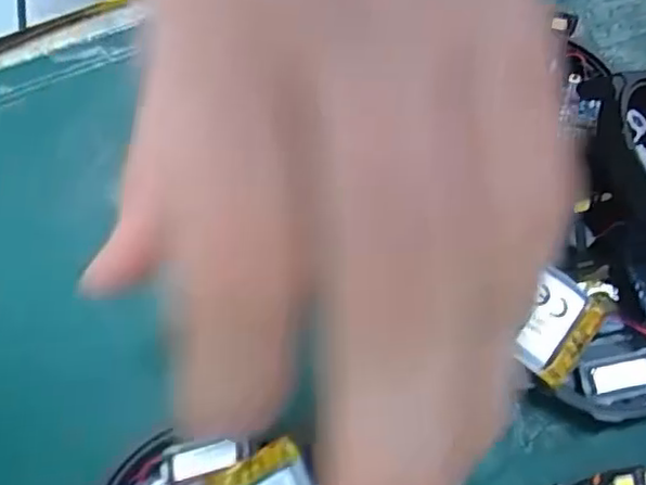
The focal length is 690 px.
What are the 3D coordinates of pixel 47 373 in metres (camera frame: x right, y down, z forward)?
(-0.068, 0.032, 0.187)

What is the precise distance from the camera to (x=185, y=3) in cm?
12.7

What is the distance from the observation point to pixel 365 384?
88 mm

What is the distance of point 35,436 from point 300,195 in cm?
12.6

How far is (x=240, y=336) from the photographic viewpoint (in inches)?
3.68

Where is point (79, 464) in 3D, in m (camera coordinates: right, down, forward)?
(-0.056, 0.051, 0.177)

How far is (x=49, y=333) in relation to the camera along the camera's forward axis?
19.0cm

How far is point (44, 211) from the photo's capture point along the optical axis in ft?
0.641

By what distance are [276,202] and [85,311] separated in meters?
0.117

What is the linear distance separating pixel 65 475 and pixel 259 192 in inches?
4.61

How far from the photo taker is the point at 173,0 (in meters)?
0.129

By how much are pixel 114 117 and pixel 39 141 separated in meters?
0.021

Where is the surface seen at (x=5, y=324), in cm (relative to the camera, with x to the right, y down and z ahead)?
(-8.0, 2.0, 19.1)

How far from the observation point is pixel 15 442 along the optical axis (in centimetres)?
18.2

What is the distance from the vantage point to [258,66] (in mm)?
96

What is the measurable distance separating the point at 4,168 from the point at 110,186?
2.9 cm

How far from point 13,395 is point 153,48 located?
0.100m

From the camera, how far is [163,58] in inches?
5.24
